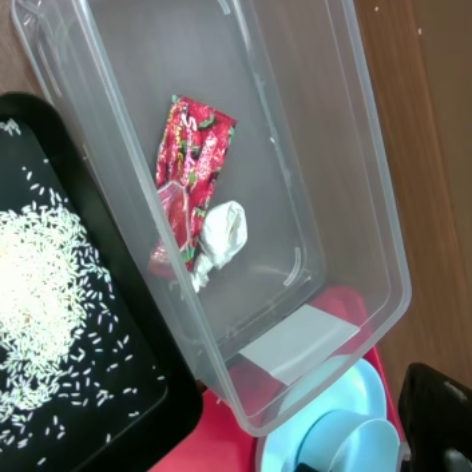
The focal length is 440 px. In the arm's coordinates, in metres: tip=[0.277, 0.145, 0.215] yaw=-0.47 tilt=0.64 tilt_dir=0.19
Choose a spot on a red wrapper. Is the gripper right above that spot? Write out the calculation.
Red wrapper: at (199, 126)
Where the gripper would land: (20, 256)
Offset right in the picture ≈ 0.129 m
Offset up in the picture ≈ 0.095 m
Picture right, in the arm's axes = (cos(yaw), sin(yaw)) = (cos(-0.47), sin(-0.47)) = (0.892, -0.453)
Picture up, in the arm's axes = (-sin(yaw), cos(yaw)) = (0.453, 0.892)
Move = offset right · picture right + offset up · picture up = 0.129 · (0.892, -0.453) + 0.095 · (0.453, 0.892) = (0.158, 0.026) m
Target = tip + move = (0.277, 0.145) + (0.158, 0.026) = (0.435, 0.171) m
Distance to move = √(0.158² + 0.026²) = 0.160 m
Lined up (within 0.02 m)? 0.160 ≥ 0.02, so no
